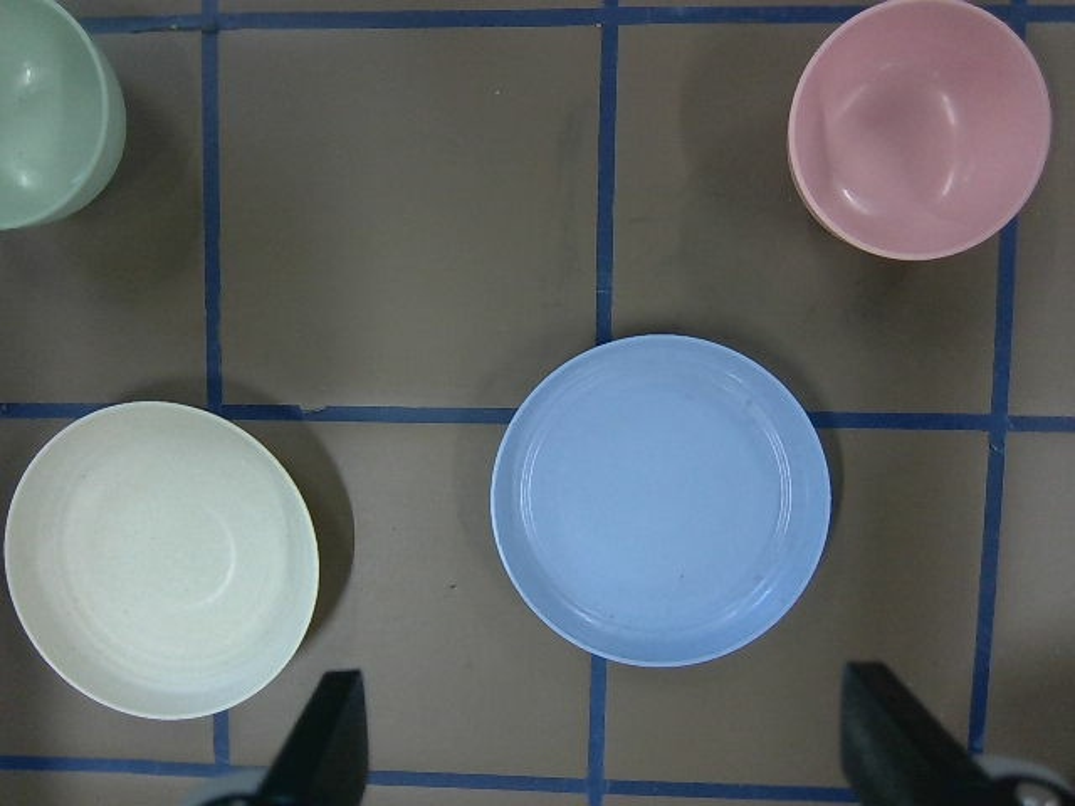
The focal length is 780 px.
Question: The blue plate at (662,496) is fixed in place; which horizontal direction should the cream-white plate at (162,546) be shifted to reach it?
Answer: right

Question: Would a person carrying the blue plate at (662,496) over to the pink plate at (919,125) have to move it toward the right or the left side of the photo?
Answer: right

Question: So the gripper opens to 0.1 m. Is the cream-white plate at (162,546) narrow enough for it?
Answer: no

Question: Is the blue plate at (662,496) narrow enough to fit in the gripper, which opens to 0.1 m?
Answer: no

